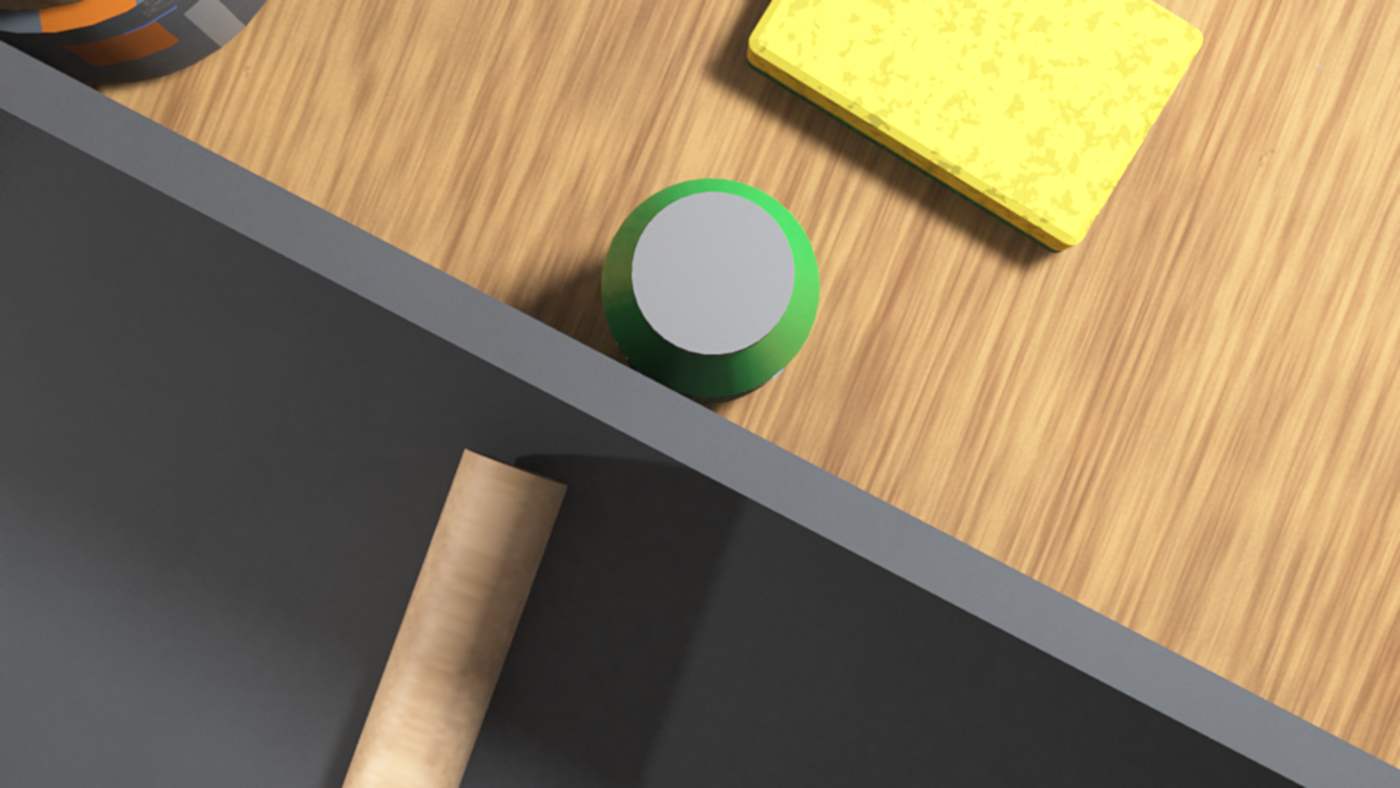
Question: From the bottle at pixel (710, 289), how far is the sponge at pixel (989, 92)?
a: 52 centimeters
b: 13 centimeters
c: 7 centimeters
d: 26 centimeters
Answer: b: 13 centimeters

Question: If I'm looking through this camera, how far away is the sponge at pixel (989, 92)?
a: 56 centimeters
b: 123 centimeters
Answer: a: 56 centimeters

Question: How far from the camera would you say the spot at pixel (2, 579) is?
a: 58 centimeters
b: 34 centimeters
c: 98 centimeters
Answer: a: 58 centimeters

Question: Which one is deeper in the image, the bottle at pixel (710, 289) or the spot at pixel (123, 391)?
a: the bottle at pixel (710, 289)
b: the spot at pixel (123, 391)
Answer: b: the spot at pixel (123, 391)

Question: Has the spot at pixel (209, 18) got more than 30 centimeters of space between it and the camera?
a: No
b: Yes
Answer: b: Yes

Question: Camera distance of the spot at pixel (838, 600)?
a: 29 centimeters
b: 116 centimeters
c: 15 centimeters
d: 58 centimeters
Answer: d: 58 centimeters

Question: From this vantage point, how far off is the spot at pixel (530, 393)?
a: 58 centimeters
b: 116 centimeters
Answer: a: 58 centimeters

